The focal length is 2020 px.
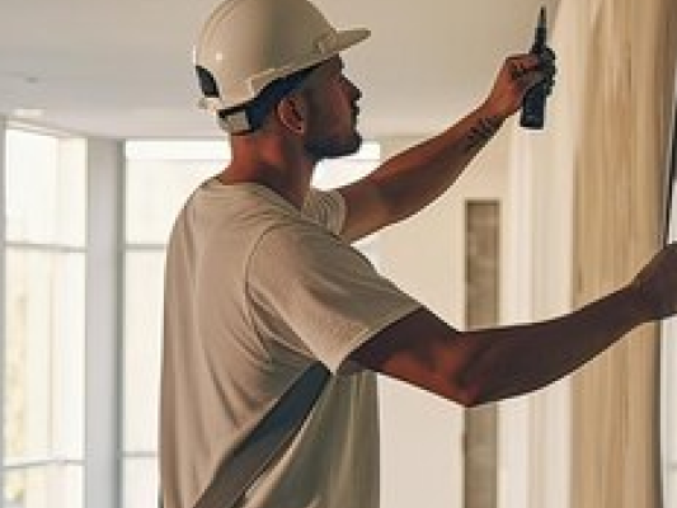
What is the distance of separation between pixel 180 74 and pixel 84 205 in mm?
3988

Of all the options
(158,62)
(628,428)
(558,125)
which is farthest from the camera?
(158,62)

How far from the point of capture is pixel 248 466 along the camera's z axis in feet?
3.25

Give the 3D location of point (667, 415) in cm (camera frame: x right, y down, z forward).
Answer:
(7, 4, 44)

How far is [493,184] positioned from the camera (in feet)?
30.5

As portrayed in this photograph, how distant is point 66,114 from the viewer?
1004cm

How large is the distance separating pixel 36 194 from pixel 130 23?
16.6 feet

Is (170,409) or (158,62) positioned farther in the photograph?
(158,62)

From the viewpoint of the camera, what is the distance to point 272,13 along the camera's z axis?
93 cm

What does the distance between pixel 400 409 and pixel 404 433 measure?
15 cm

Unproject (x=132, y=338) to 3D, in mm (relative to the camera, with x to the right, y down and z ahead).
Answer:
(-1183, 489, 11908)

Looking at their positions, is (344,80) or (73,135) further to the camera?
(73,135)

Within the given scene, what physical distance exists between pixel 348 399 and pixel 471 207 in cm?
937

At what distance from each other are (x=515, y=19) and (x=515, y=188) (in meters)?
2.33

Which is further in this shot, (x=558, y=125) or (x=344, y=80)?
(x=344, y=80)

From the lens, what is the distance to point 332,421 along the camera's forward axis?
3.15 feet

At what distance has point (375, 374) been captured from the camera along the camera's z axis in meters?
0.91

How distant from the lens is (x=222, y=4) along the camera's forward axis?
1.01m

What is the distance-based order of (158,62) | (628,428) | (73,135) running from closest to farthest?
(628,428)
(158,62)
(73,135)

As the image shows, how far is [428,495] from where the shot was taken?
1053 cm

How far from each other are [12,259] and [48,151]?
2.73 ft

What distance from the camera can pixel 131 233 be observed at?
12028 millimetres

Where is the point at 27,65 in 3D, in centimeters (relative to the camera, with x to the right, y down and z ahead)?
(-113, -69, 758)
